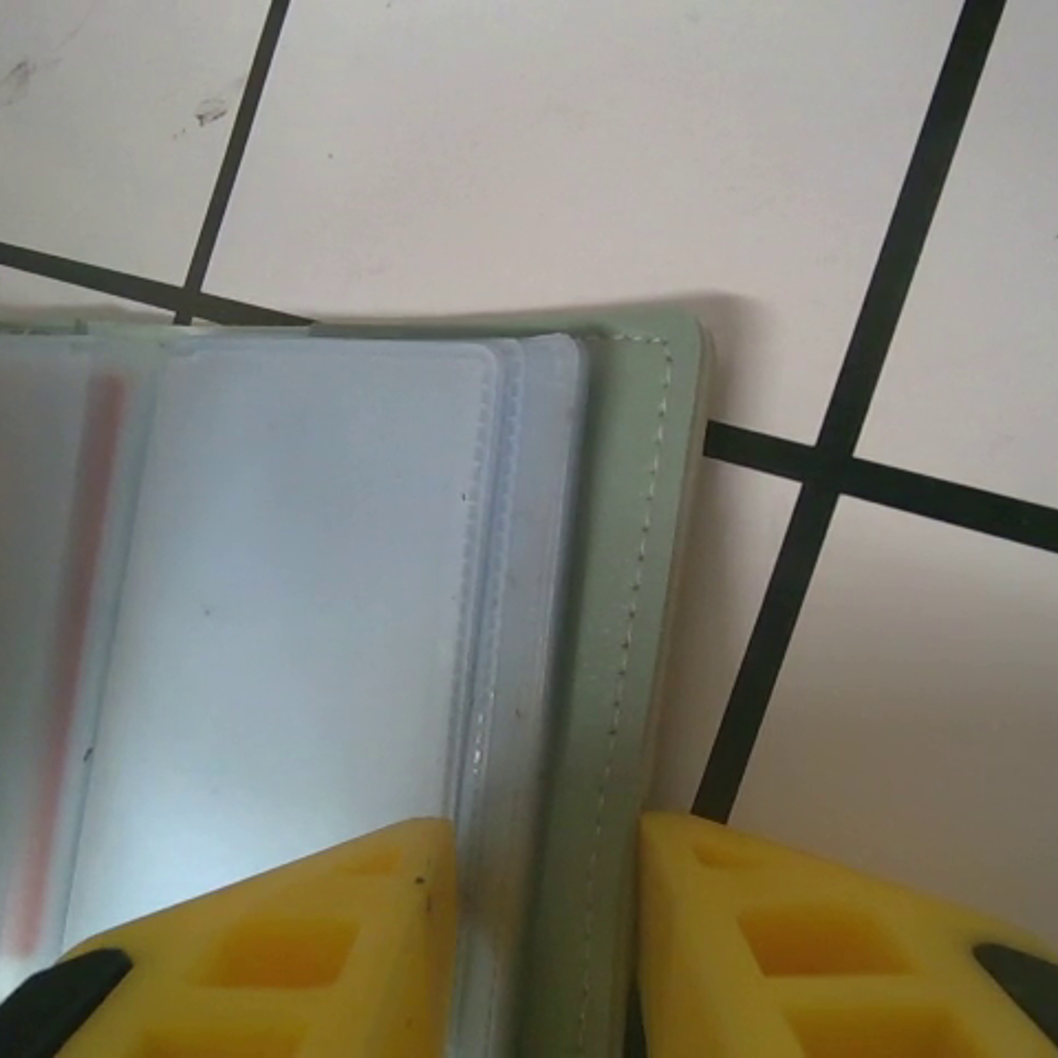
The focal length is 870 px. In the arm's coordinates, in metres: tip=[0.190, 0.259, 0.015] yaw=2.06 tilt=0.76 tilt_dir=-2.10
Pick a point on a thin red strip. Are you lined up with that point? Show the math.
Thin red strip: pixel (89, 554)
Spot straight below the gripper: (545, 859)
Error right in the picture ≈ -0.069 m
Error up in the picture ≈ 0.038 m
Picture right, in the arm's axes = (cos(yaw), sin(yaw)) = (cos(2.06), sin(2.06)) = (-0.470, 0.883)
Picture up, in the arm's axes = (-sin(yaw), cos(yaw)) = (-0.883, -0.470)
Move = error right · picture right + error up · picture up = -0.069 · (-0.470, 0.883) + 0.038 · (-0.883, -0.470) = (-0.001, -0.079) m
New position = tip + move = (0.190, 0.259) + (-0.001, -0.079) = (0.189, 0.180) m
Length of the move = √((-0.001)² + (-0.079)²) = 0.079 m
Lined up (within 0.02 m)? 0.079 ≥ 0.02, so no
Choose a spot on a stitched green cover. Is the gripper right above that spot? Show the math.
Stitched green cover: pixel (627, 620)
Spot straight below the gripper: (545, 859)
Error right in the picture ≈ 0.011 m
Error up in the picture ≈ 0.025 m
Picture right, in the arm's axes = (cos(yaw), sin(yaw)) = (cos(2.06), sin(2.06)) = (-0.470, 0.883)
Picture up, in the arm's axes = (-sin(yaw), cos(yaw)) = (-0.883, -0.470)
Move = error right · picture right + error up · picture up = 0.011 · (-0.470, 0.883) + 0.025 · (-0.883, -0.470) = (-0.027, -0.002) m
New position = tip + move = (0.190, 0.259) + (-0.027, -0.002) = (0.163, 0.257) m
Length of the move = √((-0.027)² + (-0.002)²) = 0.027 m
Lined up (within 0.02 m)? 0.027 ≥ 0.02, so no
